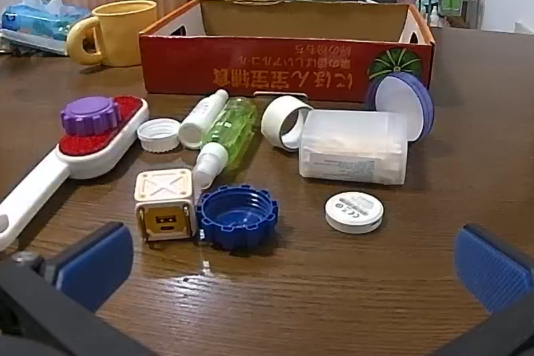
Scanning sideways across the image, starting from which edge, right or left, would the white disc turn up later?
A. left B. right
A.
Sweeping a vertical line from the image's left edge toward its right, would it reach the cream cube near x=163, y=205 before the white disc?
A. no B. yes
B.
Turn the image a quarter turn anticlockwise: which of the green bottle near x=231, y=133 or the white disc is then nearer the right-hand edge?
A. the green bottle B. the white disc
B.
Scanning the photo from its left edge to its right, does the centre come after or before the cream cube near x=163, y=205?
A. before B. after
B.
